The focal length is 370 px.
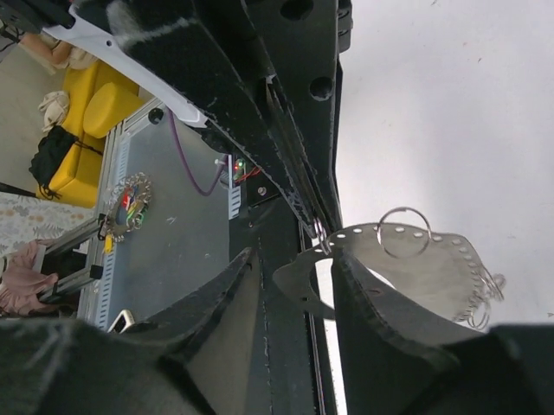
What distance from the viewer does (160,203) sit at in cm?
77.0

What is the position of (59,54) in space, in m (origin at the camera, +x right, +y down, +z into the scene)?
(-1.518, -1.075, 2.692)

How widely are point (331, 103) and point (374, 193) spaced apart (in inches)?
14.40

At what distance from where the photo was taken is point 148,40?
8.9cm

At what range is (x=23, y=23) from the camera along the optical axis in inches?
14.61

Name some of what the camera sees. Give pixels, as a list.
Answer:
- keyring (429, 235)

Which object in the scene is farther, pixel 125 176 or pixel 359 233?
pixel 125 176

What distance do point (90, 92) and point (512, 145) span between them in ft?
8.894

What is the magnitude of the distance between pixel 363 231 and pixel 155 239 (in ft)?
2.094

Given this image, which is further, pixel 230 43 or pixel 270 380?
pixel 270 380

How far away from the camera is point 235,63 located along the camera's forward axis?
109mm

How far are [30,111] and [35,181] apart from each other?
1.638 feet

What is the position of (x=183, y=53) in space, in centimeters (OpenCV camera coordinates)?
(-2.3, -3.9, 9.6)

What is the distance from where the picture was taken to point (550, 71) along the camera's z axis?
38.6 centimetres

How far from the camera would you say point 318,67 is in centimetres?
11.0

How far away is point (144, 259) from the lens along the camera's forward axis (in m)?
0.737

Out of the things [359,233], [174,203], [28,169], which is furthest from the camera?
[28,169]

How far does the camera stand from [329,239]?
0.171 meters
